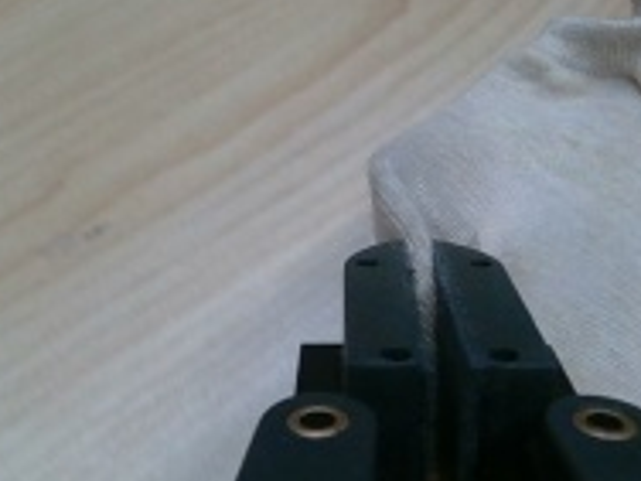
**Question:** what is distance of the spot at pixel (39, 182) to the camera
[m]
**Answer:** 0.210 m.

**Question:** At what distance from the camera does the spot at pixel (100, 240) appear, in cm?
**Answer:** 19.7 cm.

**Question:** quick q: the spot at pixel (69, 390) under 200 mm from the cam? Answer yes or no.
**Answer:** Yes.

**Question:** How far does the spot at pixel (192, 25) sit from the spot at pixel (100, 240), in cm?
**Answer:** 8.9 cm.

